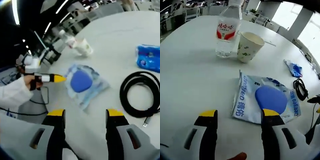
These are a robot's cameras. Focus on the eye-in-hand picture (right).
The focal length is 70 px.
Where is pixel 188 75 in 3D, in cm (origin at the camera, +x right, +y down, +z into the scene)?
(-12.9, -1.2, 14.4)

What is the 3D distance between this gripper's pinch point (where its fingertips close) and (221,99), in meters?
0.039

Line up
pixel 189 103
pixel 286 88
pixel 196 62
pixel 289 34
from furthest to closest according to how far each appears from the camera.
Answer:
pixel 289 34
pixel 286 88
pixel 196 62
pixel 189 103

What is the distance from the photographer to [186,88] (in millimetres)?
126

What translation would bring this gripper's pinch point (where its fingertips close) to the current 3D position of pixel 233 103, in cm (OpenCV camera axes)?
(-1.0, -0.1, 1.5)

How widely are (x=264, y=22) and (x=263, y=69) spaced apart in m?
3.320

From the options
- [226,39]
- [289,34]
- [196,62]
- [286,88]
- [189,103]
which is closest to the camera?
[189,103]

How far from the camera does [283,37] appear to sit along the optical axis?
805 millimetres

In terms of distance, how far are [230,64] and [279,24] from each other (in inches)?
157.63

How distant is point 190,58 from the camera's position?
168 millimetres

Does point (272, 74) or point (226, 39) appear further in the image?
point (272, 74)

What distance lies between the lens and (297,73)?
0.943ft

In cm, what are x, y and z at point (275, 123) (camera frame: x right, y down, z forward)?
(4.5, 5.6, 6.9)

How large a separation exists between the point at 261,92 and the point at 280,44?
0.545m

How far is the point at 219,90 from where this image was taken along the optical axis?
150 mm

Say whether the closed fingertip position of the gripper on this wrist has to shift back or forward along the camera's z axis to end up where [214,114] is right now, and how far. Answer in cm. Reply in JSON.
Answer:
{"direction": "back", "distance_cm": 3.7}

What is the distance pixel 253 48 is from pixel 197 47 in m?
0.194

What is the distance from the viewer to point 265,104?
14.8cm

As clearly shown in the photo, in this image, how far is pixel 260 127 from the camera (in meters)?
0.125

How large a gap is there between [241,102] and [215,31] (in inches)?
13.88

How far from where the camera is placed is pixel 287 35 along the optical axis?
0.999m

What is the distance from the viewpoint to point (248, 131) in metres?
0.117

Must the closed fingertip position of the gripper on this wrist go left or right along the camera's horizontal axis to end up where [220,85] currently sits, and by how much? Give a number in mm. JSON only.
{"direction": "left", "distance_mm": 41}

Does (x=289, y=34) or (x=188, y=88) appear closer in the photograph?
(x=188, y=88)

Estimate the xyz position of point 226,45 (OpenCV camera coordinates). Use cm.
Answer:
(-3.5, -8.8, 16.3)

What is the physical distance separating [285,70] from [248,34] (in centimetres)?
22.0

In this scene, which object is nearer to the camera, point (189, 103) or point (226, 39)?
point (189, 103)
